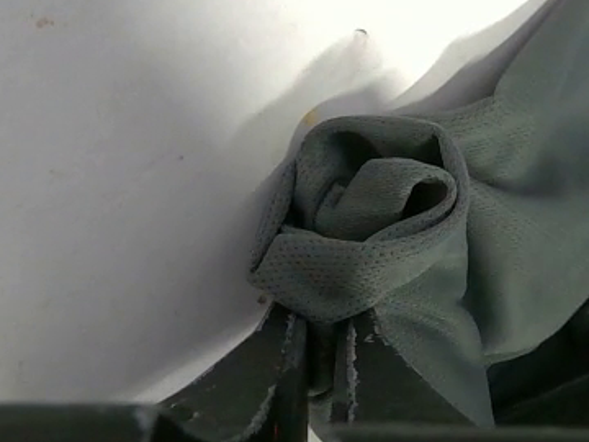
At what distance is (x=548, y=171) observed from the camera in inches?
6.52

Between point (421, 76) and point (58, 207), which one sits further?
point (421, 76)

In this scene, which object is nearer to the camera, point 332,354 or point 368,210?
point 332,354

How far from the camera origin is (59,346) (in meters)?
0.126

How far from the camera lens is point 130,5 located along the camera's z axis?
10.9 centimetres

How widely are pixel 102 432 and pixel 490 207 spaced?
134mm

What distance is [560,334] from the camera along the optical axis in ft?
0.707

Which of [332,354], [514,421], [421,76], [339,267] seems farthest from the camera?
[514,421]

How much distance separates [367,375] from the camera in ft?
0.296

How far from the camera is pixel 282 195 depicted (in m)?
0.139

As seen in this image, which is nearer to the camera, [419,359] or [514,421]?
[419,359]

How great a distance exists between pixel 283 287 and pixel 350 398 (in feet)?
0.168

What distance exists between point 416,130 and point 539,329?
0.249 ft

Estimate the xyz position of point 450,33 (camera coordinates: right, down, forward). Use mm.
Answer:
(38, -45, 151)

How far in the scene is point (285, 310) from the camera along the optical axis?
4.93 inches

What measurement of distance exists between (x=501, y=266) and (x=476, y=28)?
6.0cm

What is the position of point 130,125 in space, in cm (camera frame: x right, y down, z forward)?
(-2.9, -1.7, 11.7)

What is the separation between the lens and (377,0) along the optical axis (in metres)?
0.136

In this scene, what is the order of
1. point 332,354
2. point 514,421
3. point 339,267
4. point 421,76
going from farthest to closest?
1. point 514,421
2. point 421,76
3. point 339,267
4. point 332,354

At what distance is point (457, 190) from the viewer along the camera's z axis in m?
0.139

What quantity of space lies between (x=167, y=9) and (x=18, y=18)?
0.078ft

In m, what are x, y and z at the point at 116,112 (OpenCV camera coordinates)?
(-0.031, -0.019, 0.115)
